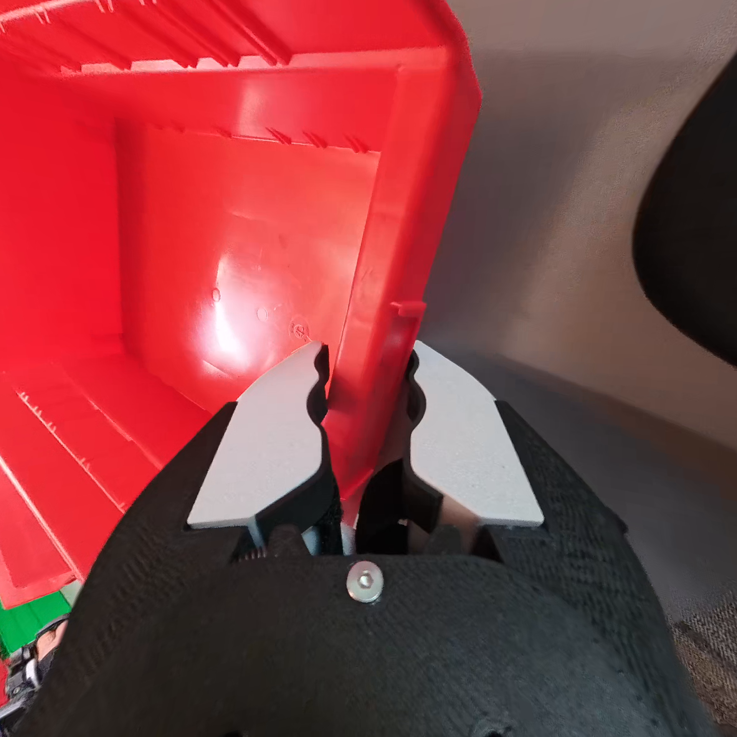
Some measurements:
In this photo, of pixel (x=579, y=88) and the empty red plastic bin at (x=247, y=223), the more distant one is the empty red plastic bin at (x=247, y=223).
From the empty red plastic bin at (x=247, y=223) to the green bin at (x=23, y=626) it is 0.978 m.
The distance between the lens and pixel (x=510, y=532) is 0.060 m.
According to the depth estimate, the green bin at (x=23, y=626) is 0.624 m from the camera.
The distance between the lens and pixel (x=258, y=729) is 0.036 m.
